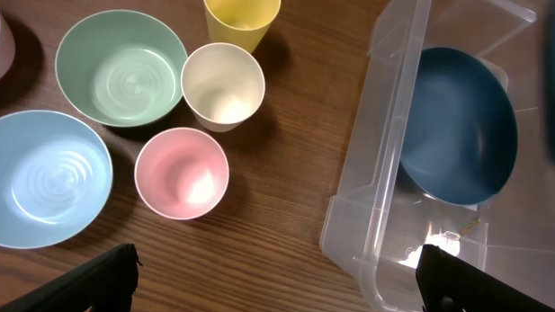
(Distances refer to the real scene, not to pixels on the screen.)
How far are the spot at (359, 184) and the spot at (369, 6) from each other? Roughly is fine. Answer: About 11 inches apart.
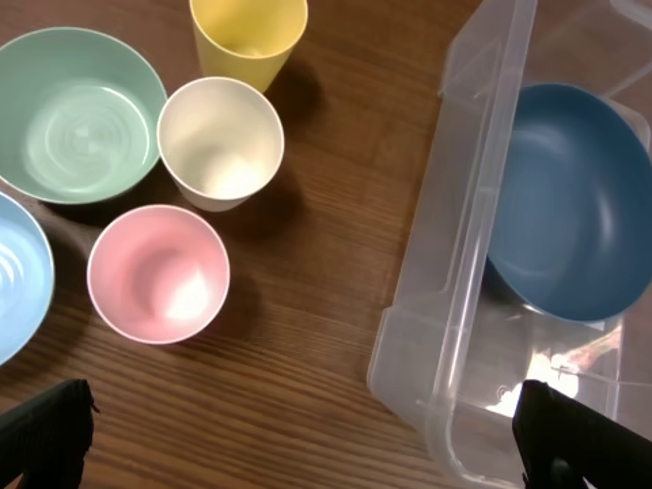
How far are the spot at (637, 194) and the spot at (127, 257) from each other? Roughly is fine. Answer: About 17 inches apart.
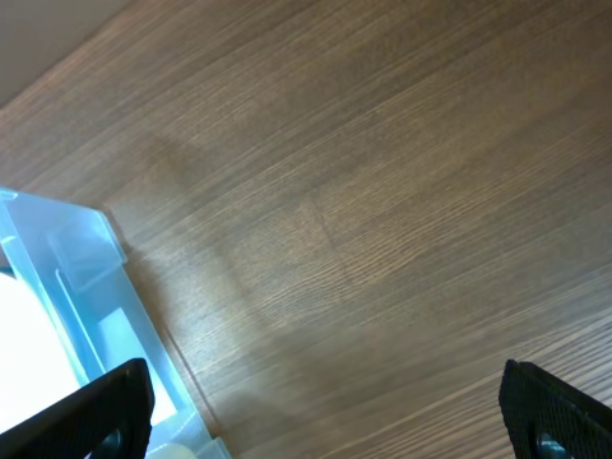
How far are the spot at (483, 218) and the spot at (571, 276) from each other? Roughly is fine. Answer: About 3 inches apart.
